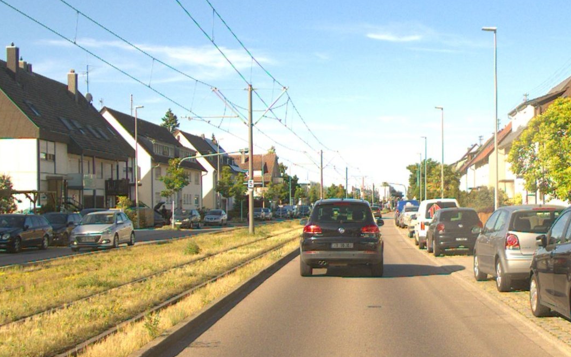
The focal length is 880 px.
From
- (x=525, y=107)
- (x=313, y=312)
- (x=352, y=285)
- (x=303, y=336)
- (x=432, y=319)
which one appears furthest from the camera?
(x=525, y=107)

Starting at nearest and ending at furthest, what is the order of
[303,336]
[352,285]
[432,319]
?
[303,336] → [432,319] → [352,285]

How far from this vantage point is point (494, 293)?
14408 mm

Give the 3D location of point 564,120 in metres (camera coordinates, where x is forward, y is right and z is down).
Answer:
(28.03, 9.14, -1.83)

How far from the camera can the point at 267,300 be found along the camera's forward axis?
46.7ft

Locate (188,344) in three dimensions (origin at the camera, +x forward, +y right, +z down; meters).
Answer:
(9.84, -1.06, 1.75)

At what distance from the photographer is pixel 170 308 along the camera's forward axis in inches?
482

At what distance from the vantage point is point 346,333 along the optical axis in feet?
34.3

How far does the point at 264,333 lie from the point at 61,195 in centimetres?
5697

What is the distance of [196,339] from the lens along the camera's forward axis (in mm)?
10130

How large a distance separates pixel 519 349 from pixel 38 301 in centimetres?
771

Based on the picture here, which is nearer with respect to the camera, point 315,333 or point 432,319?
point 315,333

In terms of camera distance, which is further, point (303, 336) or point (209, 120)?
point (209, 120)

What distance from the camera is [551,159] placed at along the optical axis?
28190 millimetres

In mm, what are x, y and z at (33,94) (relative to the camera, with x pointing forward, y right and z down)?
(70943, -19554, -6179)

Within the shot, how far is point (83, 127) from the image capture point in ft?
249

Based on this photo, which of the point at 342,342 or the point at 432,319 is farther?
the point at 432,319

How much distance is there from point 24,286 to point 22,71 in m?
61.8

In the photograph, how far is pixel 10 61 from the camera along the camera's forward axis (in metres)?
69.4

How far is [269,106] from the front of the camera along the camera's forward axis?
43.8 m

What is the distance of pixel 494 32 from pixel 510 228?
23900 mm

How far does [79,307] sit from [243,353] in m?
4.39

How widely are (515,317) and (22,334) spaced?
6295mm
